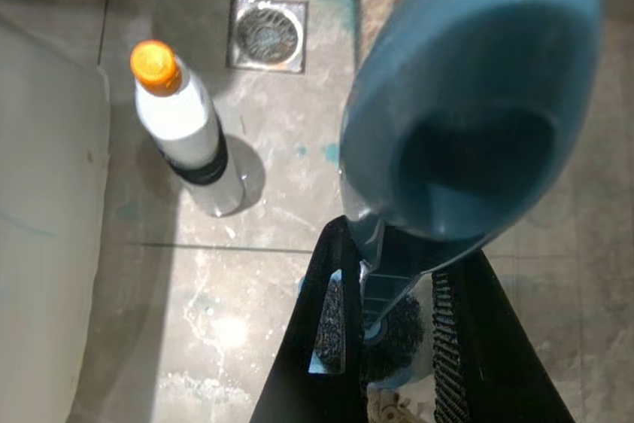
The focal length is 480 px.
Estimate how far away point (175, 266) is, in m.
0.575
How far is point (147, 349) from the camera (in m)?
0.556
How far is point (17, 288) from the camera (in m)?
0.410
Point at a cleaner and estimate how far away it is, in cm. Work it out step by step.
Position in the image: (174, 104)
Edges: (155, 142), (215, 112)
Size in the image = √((215 − 155)² + (142 − 112)²) = 67 px
Real size ≈ 5.3 cm
Distance from the camera = focal length × real size ÷ size in the image = 480 × 5.3 ÷ 67 = 38.0 cm
